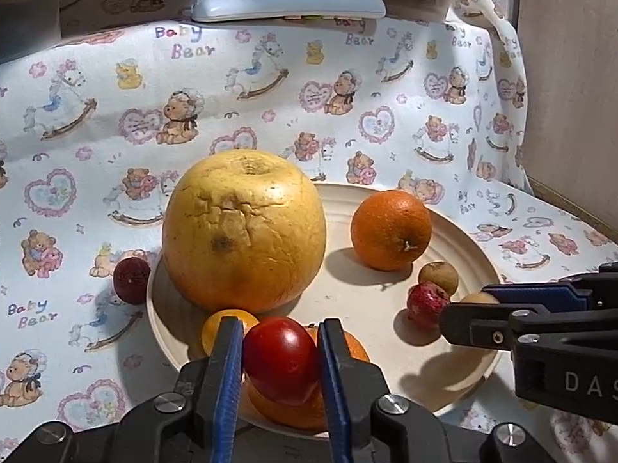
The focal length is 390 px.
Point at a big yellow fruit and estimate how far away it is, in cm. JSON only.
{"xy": [244, 237], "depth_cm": 17.2}
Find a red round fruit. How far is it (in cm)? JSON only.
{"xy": [279, 350], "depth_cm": 11.1}
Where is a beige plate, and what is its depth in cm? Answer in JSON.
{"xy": [428, 370], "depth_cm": 17.5}
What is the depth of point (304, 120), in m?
0.294
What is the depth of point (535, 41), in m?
0.322
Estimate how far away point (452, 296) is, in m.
0.218
